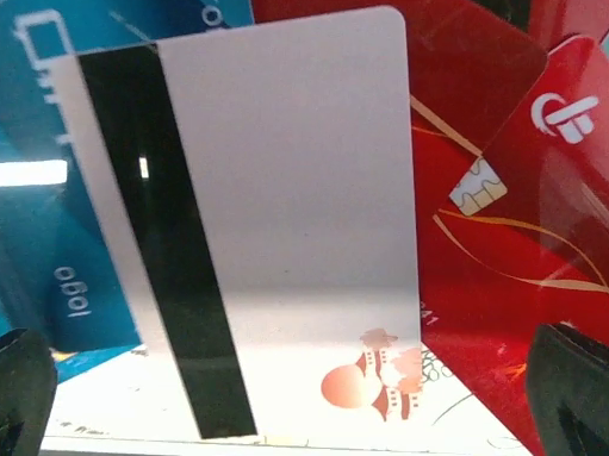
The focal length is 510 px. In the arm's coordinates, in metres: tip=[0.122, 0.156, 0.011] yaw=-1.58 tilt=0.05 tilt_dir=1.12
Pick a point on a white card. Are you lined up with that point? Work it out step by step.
White card: at (278, 207)
Going straight down, the gripper lands at: (296, 332)
Gap right in the image ≈ -0.003 m
Gap up in the image ≈ 0.029 m
Image right, in the arm's axes = (cos(yaw), sin(yaw)) = (cos(-1.58), sin(-1.58)) = (-0.009, -1.000)
Image up, in the arm's axes = (-sin(yaw), cos(yaw)) = (1.000, -0.009)
Move = gap right · image right + gap up · image up = -0.003 · (-0.009, -1.000) + 0.029 · (1.000, -0.009) = (0.029, 0.003) m
Target = tip + move = (0.122, 0.156) + (0.029, 0.003) = (0.151, 0.159) m
Length of the move = √(0.029² + 0.003²) = 0.029 m
Lined up (within 0.02 m)? 0.029 ≥ 0.02, so no
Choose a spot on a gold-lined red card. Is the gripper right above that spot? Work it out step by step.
Gold-lined red card: at (553, 243)
Going straight down, the gripper lands at: (296, 332)
Gap right in the image ≈ 0.046 m
Gap up in the image ≈ 0.020 m
Image right, in the arm's axes = (cos(yaw), sin(yaw)) = (cos(-1.58), sin(-1.58)) = (-0.009, -1.000)
Image up, in the arm's axes = (-sin(yaw), cos(yaw)) = (1.000, -0.009)
Move = gap right · image right + gap up · image up = 0.046 · (-0.009, -1.000) + 0.020 · (1.000, -0.009) = (0.020, -0.046) m
Target = tip + move = (0.122, 0.156) + (0.020, -0.046) = (0.142, 0.110) m
Length of the move = √(0.020² + (-0.046)²) = 0.050 m
Lined up (within 0.02 m)? 0.050 ≥ 0.02, so no
